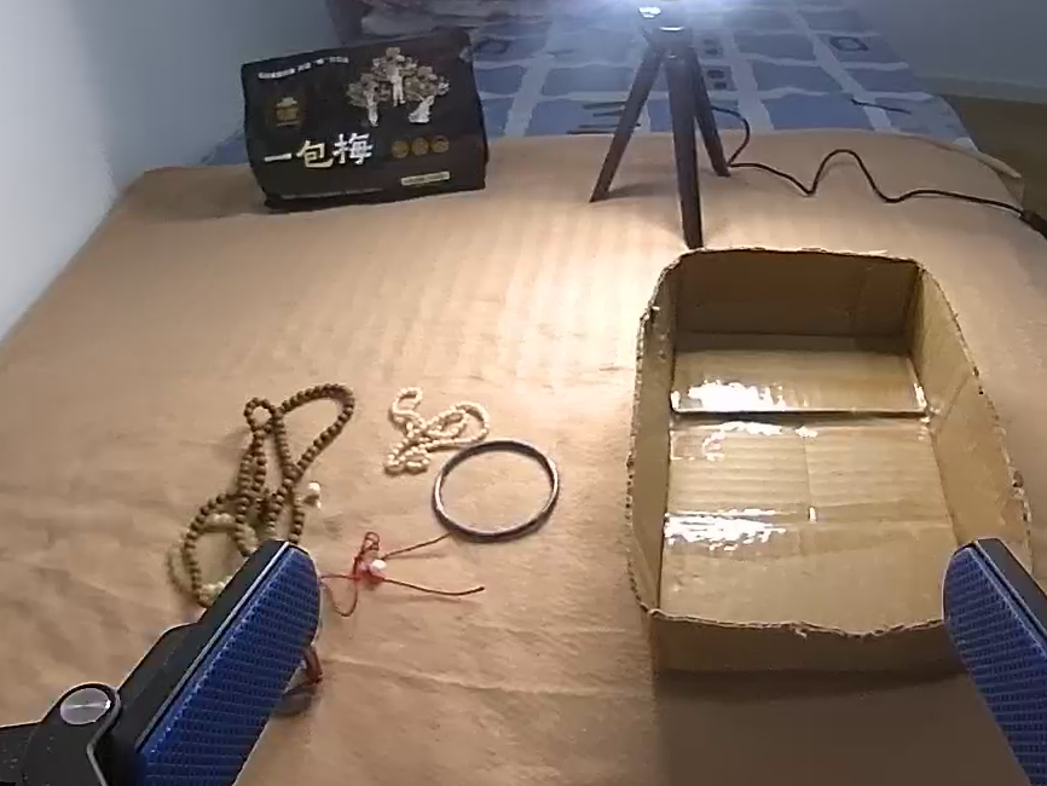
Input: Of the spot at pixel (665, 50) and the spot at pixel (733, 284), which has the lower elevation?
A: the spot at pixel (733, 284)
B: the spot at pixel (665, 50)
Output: A
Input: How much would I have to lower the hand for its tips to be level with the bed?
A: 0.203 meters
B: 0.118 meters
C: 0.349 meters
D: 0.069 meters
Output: A
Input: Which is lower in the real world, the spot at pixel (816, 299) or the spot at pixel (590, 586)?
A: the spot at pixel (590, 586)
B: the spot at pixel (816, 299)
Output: A
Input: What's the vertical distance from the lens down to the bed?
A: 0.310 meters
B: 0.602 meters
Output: A
